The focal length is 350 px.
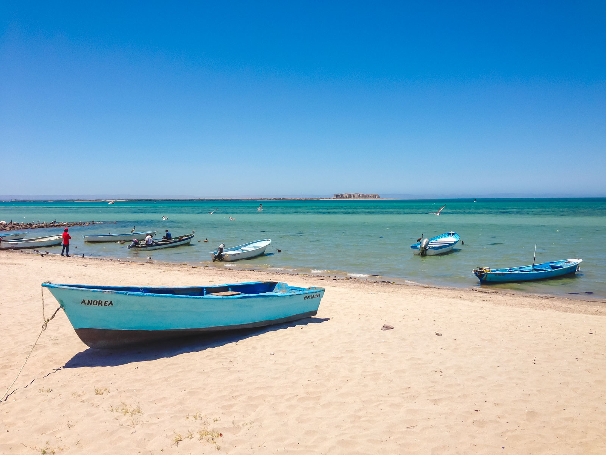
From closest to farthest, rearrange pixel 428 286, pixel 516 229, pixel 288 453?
pixel 288 453 → pixel 428 286 → pixel 516 229

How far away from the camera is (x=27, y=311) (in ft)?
32.8

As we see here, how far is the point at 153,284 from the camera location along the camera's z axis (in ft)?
46.6

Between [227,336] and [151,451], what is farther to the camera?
[227,336]

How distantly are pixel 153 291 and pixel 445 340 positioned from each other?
7.17 meters

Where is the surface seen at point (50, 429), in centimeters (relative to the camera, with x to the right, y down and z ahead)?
(-347, 277, 485)

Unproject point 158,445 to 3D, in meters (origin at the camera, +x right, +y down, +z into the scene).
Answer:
(-1.86, 2.81, 4.56)

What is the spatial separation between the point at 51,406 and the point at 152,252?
22327 mm

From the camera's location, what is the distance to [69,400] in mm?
5613

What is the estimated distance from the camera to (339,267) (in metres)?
20.2

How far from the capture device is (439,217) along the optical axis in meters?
72.1

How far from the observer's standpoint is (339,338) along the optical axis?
853cm

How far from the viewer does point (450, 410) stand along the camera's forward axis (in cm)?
543

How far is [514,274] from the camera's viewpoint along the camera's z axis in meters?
16.6

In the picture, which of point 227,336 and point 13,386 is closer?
point 13,386

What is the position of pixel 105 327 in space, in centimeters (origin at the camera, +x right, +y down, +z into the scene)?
(-400, 202, 716)

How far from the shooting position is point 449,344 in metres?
8.13

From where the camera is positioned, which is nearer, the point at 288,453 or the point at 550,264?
the point at 288,453

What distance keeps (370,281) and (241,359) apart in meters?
10.1

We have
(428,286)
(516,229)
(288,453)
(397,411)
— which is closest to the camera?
(288,453)

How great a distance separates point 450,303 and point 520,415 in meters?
6.92

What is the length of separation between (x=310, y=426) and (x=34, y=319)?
8.36 metres

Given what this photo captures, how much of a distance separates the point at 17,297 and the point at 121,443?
9512mm
